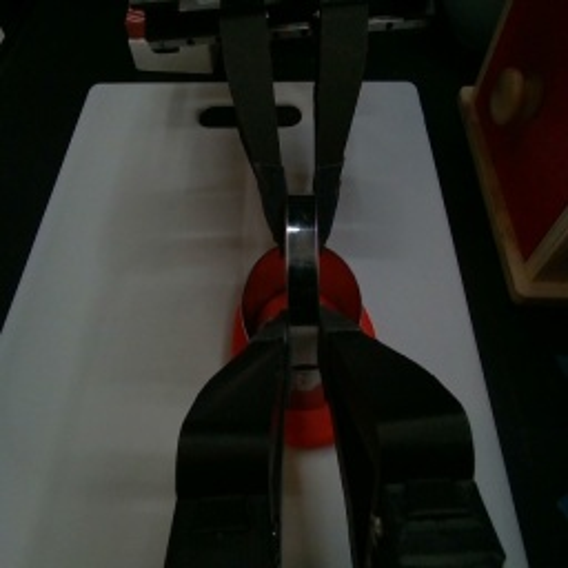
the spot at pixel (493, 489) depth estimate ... 165 mm
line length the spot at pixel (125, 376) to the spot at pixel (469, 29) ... 345 mm
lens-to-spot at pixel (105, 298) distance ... 214 mm
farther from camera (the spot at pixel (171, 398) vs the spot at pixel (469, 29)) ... The spot at pixel (469, 29)
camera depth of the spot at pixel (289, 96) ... 295 mm
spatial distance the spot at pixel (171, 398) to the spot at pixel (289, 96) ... 209 mm
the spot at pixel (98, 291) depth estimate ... 216 mm
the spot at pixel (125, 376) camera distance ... 192 mm
